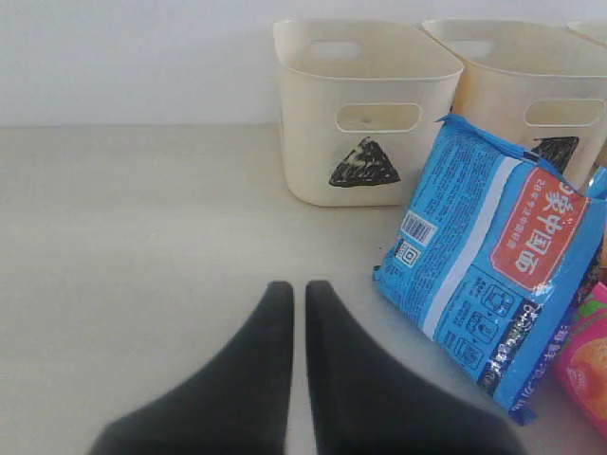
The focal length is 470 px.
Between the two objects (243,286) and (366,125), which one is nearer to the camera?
(243,286)

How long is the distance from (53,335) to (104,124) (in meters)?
0.392

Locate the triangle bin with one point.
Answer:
(366, 108)

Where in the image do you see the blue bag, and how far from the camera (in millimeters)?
(494, 266), 286 millimeters

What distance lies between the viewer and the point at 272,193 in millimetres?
523

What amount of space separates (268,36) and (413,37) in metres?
0.188

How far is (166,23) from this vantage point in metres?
0.599

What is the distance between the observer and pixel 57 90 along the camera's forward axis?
0.629 m

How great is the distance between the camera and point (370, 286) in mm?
400

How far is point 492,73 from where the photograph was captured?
0.454 metres

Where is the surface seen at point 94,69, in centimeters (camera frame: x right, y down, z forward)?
(-27.3, -18.0, 62.0)

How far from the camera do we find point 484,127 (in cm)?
48.7

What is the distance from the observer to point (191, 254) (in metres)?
0.429

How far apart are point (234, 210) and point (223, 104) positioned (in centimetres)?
23.6

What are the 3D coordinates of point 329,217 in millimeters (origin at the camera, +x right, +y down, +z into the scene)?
(29, 12, 486)

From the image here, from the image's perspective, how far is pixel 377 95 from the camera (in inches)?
16.43

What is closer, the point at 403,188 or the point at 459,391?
the point at 459,391

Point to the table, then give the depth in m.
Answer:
(142, 246), 0.437 m

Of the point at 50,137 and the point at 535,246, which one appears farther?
the point at 50,137

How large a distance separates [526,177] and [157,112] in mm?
527
